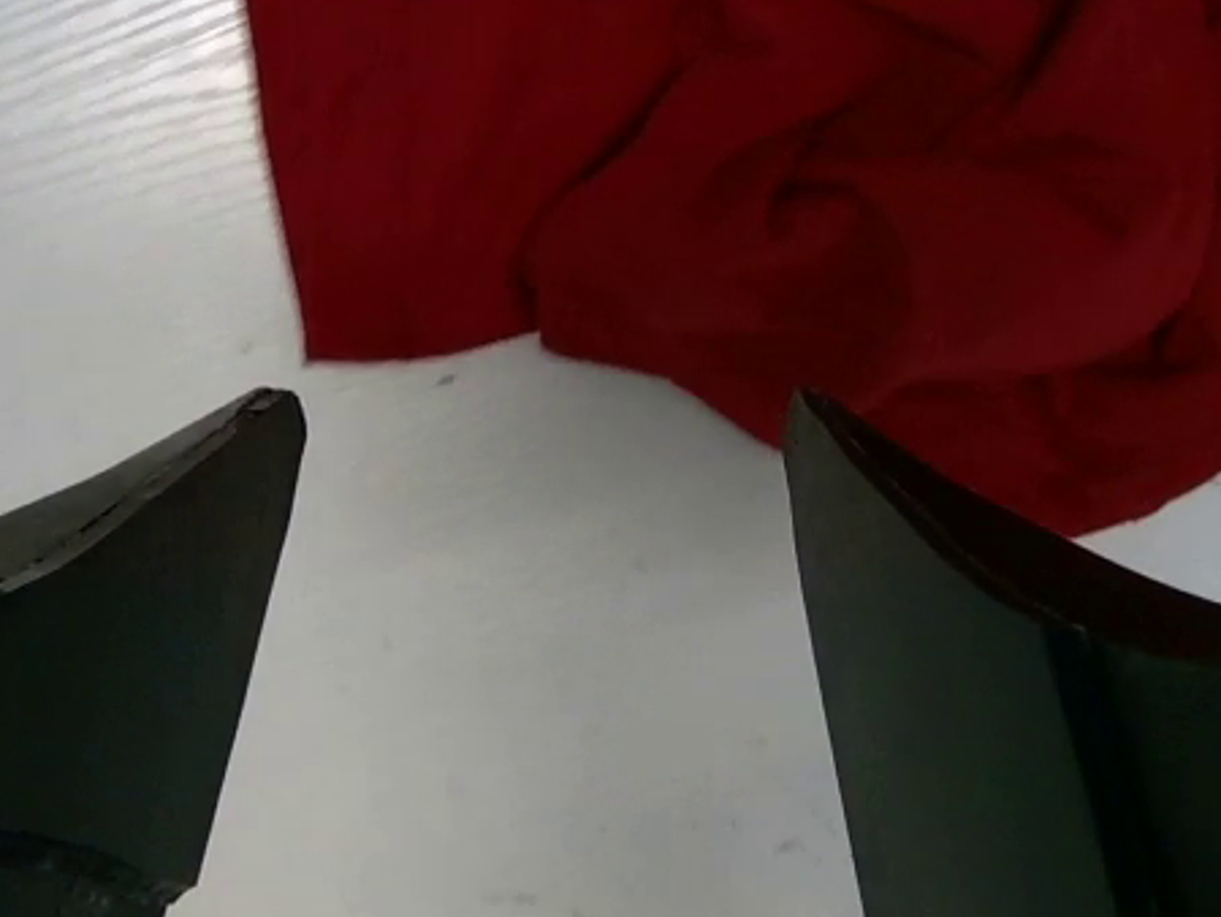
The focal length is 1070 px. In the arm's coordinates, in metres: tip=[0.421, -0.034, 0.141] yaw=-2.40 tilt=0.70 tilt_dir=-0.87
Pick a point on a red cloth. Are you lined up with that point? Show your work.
Red cloth: pixel (913, 28)
Spot straight below the gripper: (546, 285)
Gap right in the picture ≈ 0.075 m
Gap up in the picture ≈ 0.060 m
Picture right, in the arm's axes = (cos(yaw), sin(yaw)) = (cos(-2.40), sin(-2.40)) = (-0.737, -0.675)
Picture up, in the arm's axes = (-sin(yaw), cos(yaw)) = (0.675, -0.737)
Move = gap right × picture right + gap up × picture up = 0.075 × (-0.737, -0.675) + 0.060 × (0.675, -0.737) = (-0.015, -0.095) m
New position = tip + move = (0.421, -0.034) + (-0.015, -0.095) = (0.406, -0.129) m
Distance to move = √((-0.015)² + (-0.095)²) = 0.096 m
Lined up (within 0.02 m)? 0.096 ≥ 0.02, so no
